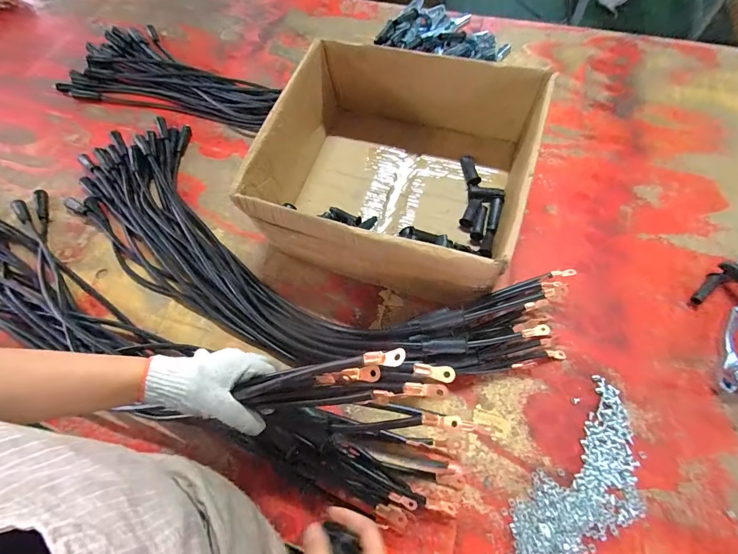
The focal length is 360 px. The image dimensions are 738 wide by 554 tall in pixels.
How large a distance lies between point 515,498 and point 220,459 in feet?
1.317

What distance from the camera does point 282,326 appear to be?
56.9 centimetres

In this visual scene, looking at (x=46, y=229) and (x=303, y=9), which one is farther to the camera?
(x=303, y=9)

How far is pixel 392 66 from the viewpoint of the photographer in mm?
633

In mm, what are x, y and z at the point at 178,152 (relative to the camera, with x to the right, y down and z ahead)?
(-418, -273, 781)

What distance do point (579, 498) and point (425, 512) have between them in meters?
0.196

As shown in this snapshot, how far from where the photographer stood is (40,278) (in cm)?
66.7

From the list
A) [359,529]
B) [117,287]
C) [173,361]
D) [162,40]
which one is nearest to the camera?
[359,529]

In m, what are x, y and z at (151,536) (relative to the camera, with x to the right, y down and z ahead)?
(-0.122, 0.146, 0.200)

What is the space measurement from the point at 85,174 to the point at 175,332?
44.9cm

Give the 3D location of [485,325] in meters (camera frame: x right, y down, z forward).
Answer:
(0.175, 0.074, 0.537)

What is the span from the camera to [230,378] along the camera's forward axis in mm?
387

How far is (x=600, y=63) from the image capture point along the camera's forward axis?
2.836 ft

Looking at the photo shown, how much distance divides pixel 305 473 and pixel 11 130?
43.55 inches

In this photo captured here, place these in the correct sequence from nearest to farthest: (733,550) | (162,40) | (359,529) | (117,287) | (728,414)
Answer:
(359,529)
(733,550)
(728,414)
(117,287)
(162,40)

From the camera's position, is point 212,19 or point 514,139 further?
point 212,19

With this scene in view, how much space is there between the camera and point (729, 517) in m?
0.439

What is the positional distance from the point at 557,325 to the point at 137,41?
1.224 m

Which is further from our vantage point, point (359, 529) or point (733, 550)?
point (733, 550)

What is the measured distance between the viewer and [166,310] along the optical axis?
62.9 centimetres

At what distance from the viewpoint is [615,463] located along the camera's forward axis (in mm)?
469

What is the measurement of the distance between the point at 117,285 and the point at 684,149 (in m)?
1.115

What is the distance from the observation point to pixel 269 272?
643 millimetres
